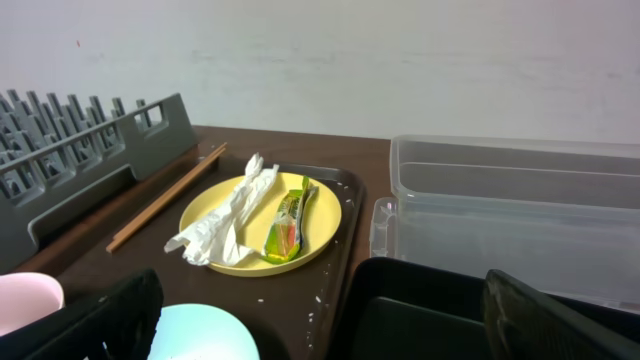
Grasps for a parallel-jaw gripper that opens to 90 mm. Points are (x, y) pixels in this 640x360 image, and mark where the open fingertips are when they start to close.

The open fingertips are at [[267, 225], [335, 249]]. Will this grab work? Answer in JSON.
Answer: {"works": true}

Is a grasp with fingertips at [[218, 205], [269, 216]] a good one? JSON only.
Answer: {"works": true}

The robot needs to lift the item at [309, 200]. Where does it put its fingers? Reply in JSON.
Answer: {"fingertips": [[269, 223], [343, 237]]}

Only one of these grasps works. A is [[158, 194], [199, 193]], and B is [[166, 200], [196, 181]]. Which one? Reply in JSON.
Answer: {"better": "A", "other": "too_narrow"}

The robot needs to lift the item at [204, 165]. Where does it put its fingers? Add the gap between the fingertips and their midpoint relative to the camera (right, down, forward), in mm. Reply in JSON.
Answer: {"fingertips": [[165, 188], [199, 192]], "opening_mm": 55, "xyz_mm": [-191, 17, 458]}

